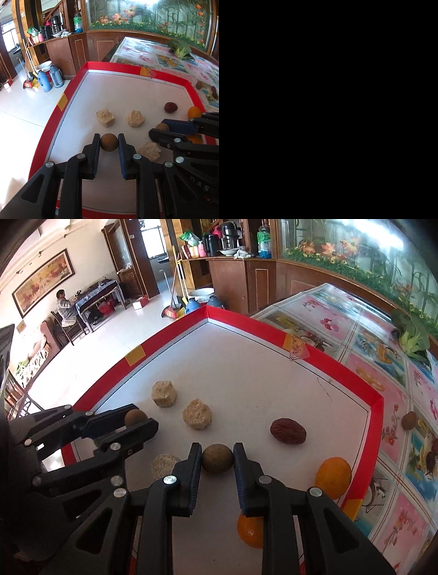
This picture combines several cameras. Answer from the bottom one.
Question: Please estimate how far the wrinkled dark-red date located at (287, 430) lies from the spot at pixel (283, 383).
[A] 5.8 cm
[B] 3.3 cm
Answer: A

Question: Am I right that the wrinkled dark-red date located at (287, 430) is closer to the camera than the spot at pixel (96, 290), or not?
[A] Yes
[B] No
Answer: A

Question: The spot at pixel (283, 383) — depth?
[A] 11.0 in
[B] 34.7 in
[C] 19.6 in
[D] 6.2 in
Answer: D

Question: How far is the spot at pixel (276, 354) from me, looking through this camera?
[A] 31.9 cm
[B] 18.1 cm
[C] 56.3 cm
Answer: B

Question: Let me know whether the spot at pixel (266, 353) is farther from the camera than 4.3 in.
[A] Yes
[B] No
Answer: A

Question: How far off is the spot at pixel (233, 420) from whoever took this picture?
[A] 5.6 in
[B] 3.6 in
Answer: A

